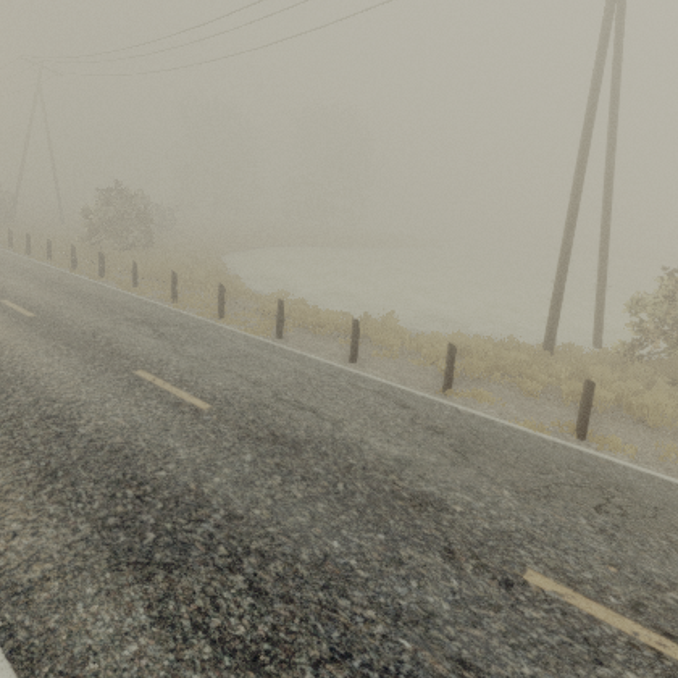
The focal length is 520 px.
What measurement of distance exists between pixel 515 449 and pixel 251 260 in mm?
26371

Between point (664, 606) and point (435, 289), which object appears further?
point (435, 289)

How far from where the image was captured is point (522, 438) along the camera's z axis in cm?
818

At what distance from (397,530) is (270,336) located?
8651 mm

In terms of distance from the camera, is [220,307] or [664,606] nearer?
[664,606]

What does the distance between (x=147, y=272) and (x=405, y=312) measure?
10.5m

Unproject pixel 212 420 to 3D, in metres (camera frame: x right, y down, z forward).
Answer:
(-1.87, 1.19, 7.84)

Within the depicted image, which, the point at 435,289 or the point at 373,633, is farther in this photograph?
the point at 435,289

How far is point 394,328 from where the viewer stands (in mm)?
14857

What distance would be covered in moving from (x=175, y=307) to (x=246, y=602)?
12247mm

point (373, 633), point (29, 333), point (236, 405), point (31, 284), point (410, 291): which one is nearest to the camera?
point (373, 633)

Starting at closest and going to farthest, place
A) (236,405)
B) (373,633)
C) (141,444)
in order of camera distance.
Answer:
(373,633) < (141,444) < (236,405)

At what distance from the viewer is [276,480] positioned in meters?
6.35

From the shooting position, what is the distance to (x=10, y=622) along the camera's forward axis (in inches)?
170

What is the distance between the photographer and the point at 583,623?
14.6 ft

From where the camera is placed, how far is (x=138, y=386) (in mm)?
8958

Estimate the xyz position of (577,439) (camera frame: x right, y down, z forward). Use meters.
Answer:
(4.02, 1.68, 8.68)

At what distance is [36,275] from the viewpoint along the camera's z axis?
1871 centimetres

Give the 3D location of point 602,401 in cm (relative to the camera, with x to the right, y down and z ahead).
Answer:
(514, 118, 994)

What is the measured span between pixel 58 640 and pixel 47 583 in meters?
0.68

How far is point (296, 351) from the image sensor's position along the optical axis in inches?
476

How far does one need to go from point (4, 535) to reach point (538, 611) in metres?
5.04
